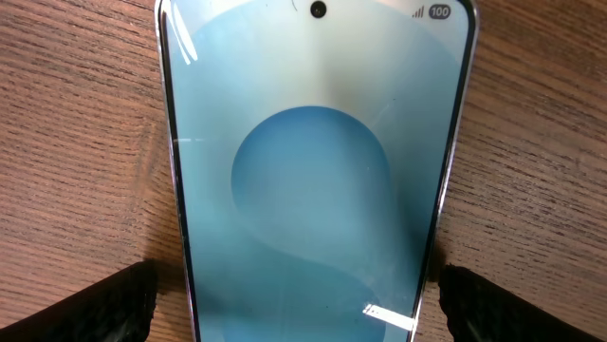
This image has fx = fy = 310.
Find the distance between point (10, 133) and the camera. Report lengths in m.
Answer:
0.084 m.
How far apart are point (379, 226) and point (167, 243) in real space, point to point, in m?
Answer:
0.066 m.
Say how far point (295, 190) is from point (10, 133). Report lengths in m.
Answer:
0.081 m.
